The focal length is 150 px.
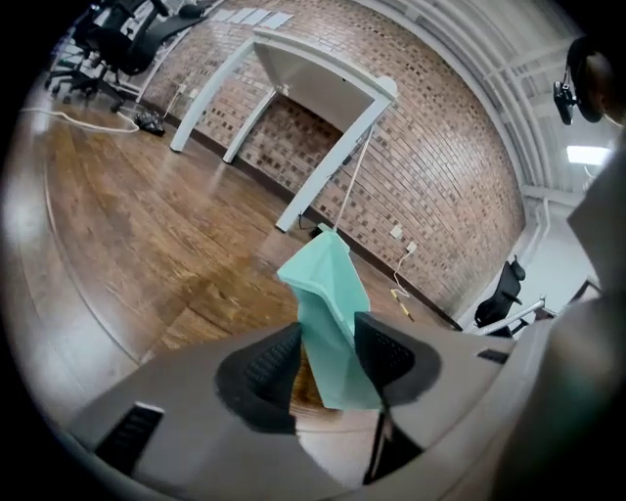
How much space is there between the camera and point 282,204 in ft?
3.135

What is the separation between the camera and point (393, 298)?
85.3cm

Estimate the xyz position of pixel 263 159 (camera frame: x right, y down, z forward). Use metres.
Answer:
(-0.421, -0.665, 0.989)

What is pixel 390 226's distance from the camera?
118.5cm

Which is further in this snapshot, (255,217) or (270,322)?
(255,217)

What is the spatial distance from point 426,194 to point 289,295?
4.564 ft

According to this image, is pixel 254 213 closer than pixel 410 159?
Yes

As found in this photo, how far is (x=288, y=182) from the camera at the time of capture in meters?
1.056

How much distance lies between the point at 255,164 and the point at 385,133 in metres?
1.041

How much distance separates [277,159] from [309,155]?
0.245 m

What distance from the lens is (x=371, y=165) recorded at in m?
1.014

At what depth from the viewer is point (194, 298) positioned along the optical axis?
176mm

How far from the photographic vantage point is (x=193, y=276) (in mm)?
201

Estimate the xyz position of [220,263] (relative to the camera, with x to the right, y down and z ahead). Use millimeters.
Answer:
(-200, 35, 266)

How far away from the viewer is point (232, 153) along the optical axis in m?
0.896

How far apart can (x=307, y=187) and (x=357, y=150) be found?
2.402 ft

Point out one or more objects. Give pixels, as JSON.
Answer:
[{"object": "pan", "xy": [327, 293]}]

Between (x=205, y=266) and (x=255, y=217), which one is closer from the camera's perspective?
(x=205, y=266)
